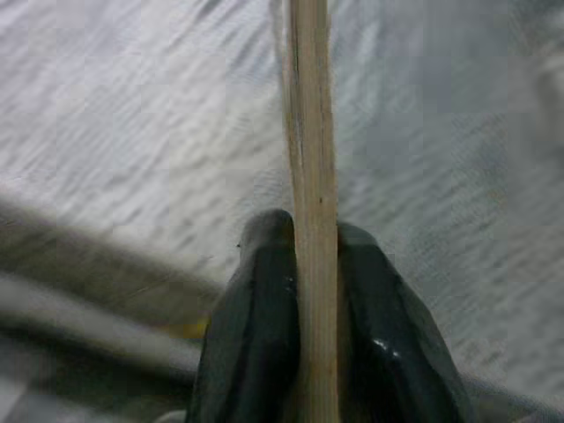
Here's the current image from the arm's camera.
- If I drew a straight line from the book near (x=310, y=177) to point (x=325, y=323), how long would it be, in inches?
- 1.1 in
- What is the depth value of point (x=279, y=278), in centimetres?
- 6.5 cm
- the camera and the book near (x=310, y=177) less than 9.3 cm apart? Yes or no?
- yes
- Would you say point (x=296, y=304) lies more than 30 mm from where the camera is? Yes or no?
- yes
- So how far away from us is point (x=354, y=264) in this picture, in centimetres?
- 6.8 cm
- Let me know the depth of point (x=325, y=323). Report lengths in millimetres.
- 64 mm
